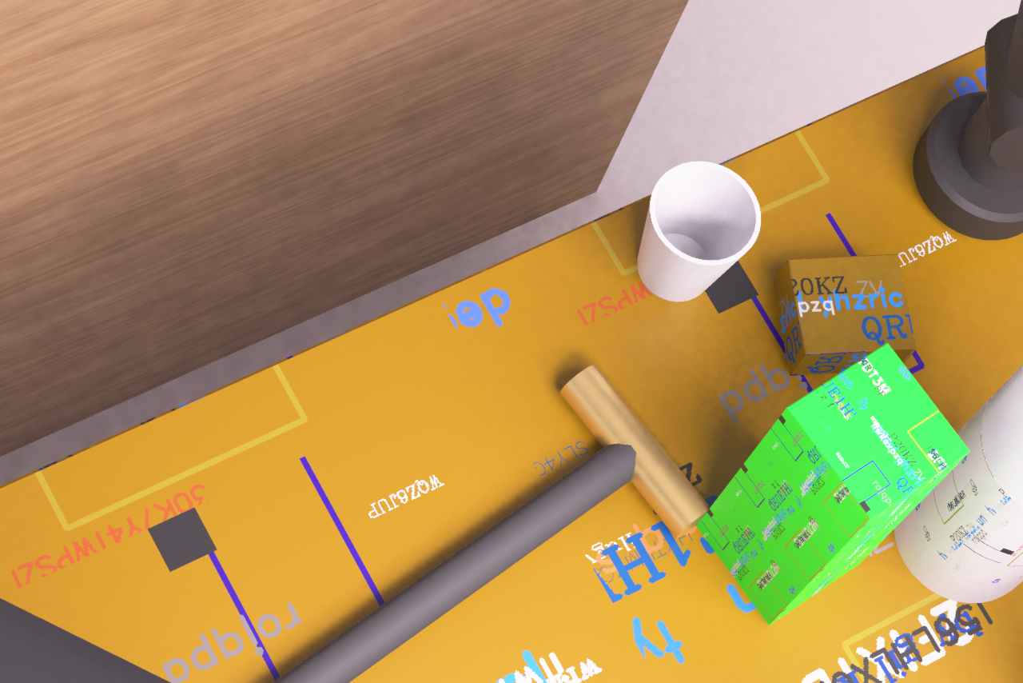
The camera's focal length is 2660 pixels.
The cup located at column 697, row 227 lies at a distance from pixel column 625, row 278 of about 0.05 m.
From the viewpoint of this photo, the cup located at column 697, row 227 is 1.63 m away.
The box located at column 841, row 311 sits 1.60 m from the camera.
